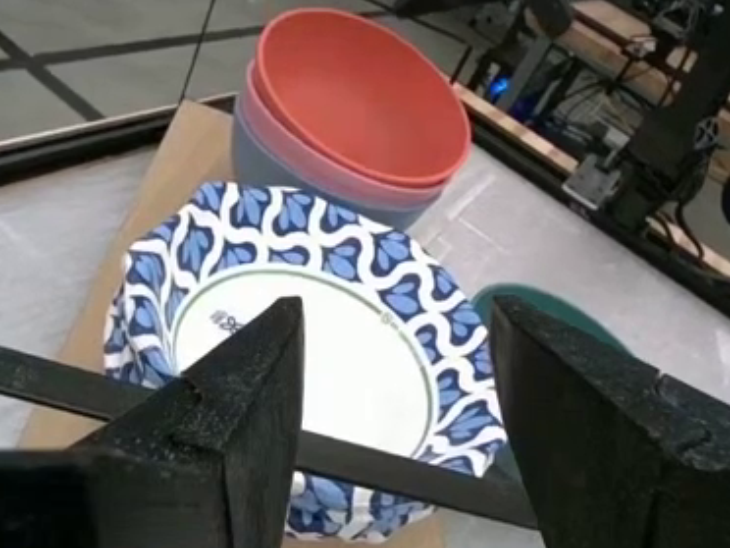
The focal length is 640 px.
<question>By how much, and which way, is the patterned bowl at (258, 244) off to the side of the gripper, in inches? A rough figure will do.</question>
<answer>2 in to the left</answer>
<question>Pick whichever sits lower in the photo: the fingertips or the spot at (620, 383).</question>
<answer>the spot at (620, 383)</answer>
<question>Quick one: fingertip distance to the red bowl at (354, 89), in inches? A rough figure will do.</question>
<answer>15 in</answer>
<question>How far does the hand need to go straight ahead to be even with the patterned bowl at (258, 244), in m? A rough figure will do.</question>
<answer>0.23 m</answer>
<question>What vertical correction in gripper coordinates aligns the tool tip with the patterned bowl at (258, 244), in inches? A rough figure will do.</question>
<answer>3 in down</answer>
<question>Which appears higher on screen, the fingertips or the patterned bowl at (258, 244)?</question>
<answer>the patterned bowl at (258, 244)</answer>
